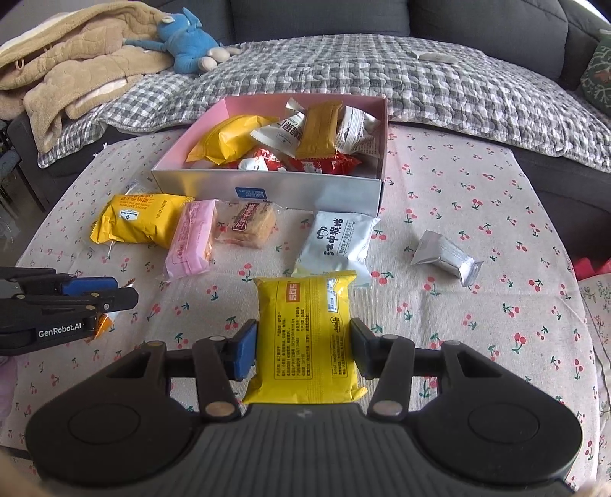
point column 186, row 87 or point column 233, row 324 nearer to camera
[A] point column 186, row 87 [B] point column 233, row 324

B

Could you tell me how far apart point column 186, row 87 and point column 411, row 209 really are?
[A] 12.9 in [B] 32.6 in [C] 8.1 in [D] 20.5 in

D

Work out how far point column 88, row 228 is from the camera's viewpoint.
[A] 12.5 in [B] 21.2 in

A

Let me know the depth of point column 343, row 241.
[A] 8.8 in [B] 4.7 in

A

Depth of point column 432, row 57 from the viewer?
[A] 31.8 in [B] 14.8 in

B

